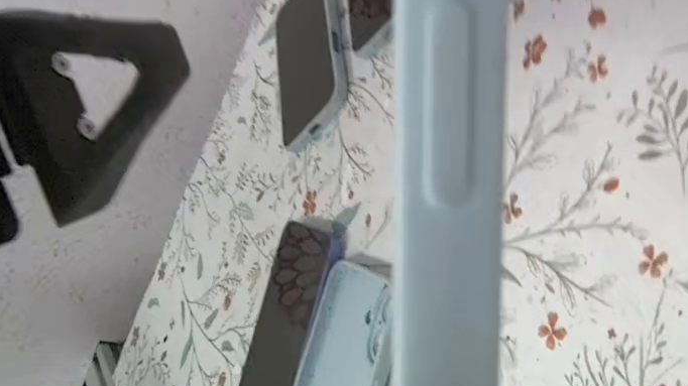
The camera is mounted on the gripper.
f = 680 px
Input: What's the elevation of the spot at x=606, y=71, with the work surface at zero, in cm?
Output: Around 0.0 cm
